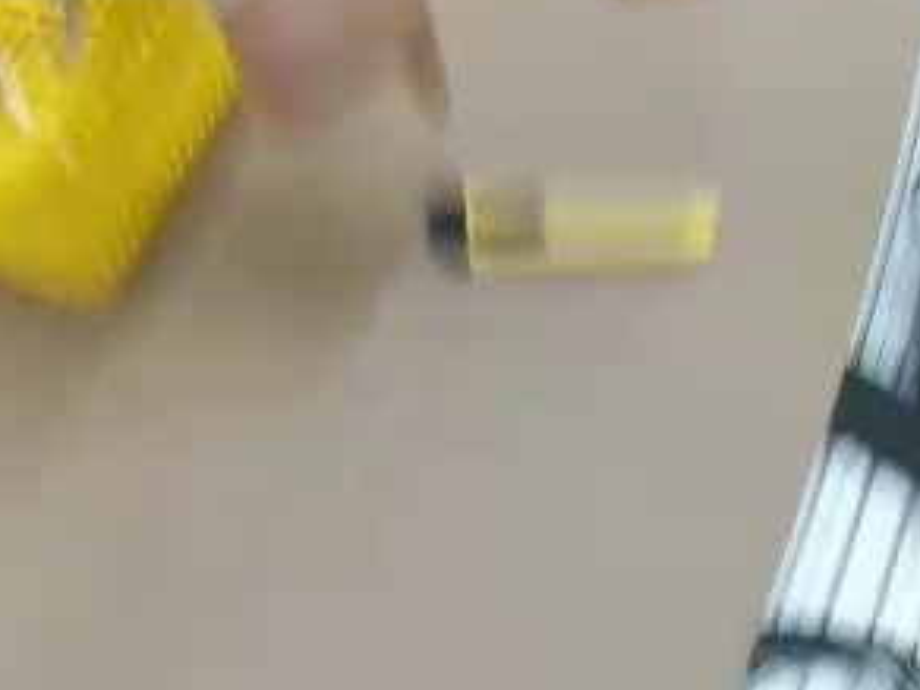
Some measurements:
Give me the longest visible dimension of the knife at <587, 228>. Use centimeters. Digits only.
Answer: 14.7
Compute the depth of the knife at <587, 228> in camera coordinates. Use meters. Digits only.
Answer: 0.561
